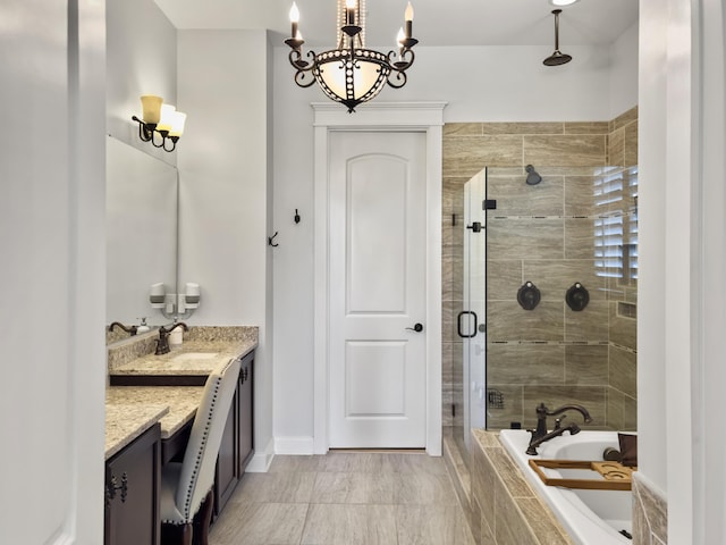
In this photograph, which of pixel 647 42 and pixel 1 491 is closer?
pixel 1 491

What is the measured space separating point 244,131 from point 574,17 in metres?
2.26

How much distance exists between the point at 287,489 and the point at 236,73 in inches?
107

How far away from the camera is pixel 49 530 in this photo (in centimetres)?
66

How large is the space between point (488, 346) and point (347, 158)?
67.0 inches

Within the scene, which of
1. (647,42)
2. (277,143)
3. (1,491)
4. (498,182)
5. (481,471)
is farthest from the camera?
(277,143)

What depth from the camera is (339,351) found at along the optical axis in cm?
367

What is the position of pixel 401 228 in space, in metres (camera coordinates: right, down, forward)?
(0.28, -0.32, 3.67)

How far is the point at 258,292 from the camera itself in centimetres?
334

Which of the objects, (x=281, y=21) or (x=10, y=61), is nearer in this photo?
(x=10, y=61)

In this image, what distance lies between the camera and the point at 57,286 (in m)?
0.68

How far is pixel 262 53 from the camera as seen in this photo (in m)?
3.34

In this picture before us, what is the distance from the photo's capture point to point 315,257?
3.57 meters

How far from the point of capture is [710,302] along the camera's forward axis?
1.87 ft

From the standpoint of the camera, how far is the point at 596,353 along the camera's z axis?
10.3 feet

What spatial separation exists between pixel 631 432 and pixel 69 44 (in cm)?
295

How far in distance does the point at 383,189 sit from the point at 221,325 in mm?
1506

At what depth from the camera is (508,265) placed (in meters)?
2.99

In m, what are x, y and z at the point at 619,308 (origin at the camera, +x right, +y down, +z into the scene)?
(1.55, 0.22, 2.99)

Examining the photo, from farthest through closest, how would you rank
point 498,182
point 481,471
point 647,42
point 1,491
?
point 498,182 → point 481,471 → point 647,42 → point 1,491

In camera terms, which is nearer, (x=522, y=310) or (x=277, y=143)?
(x=522, y=310)

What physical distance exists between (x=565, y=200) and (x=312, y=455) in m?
2.43

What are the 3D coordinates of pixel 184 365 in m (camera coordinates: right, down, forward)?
(-0.93, 0.48, 2.58)
